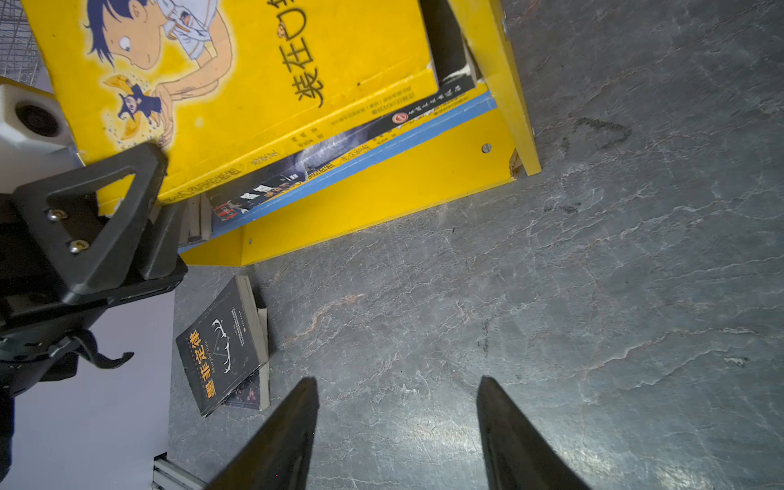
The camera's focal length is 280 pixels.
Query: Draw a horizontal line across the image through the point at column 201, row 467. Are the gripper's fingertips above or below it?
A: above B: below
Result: A
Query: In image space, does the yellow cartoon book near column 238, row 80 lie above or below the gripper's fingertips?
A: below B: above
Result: B
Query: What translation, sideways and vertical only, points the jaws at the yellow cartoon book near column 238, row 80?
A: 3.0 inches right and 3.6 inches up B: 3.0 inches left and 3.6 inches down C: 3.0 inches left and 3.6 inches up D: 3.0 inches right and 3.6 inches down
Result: C
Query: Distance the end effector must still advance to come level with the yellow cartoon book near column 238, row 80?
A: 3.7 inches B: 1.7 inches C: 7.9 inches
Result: A
